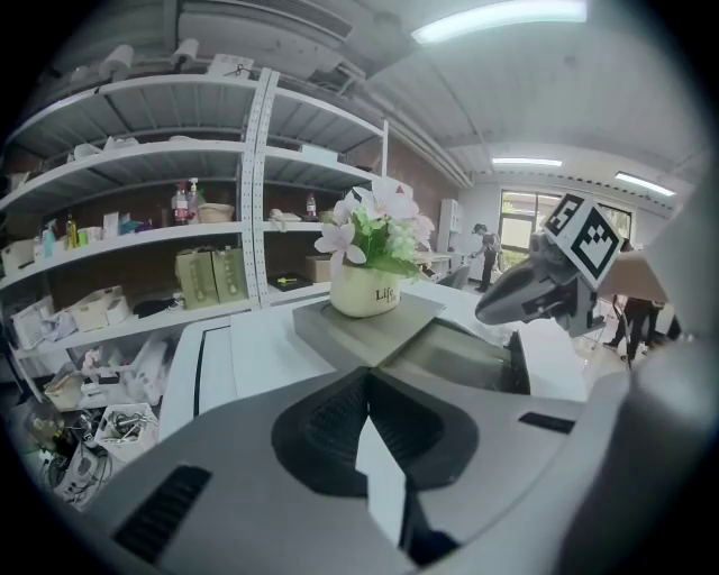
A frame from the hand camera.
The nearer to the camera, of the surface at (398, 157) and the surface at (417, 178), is the surface at (398, 157).
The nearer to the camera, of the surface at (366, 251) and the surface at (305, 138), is the surface at (366, 251).
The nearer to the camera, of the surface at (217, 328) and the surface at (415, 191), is the surface at (217, 328).
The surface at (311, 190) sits 4.9 feet from the camera.
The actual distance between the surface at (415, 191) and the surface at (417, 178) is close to 0.9 feet.
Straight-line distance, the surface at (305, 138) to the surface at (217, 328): 5.7 feet.
